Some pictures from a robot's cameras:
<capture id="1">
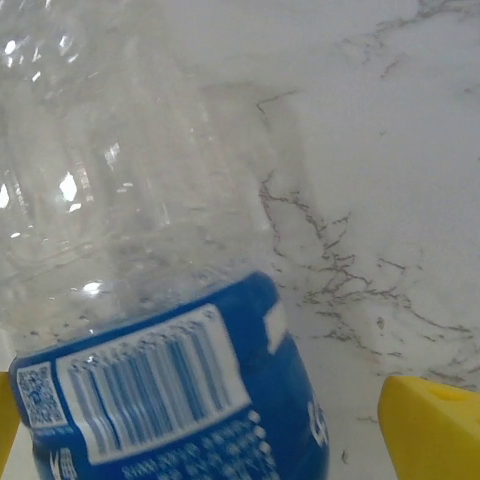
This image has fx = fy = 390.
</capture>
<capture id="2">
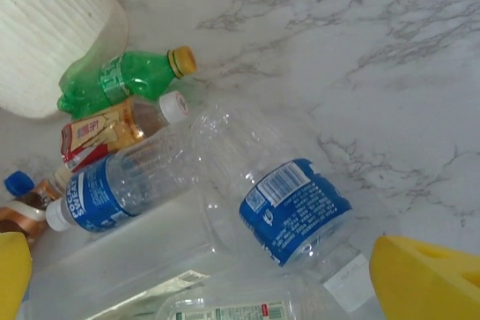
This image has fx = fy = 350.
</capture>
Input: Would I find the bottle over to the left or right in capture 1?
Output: Left
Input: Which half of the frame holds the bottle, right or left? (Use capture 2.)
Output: Left
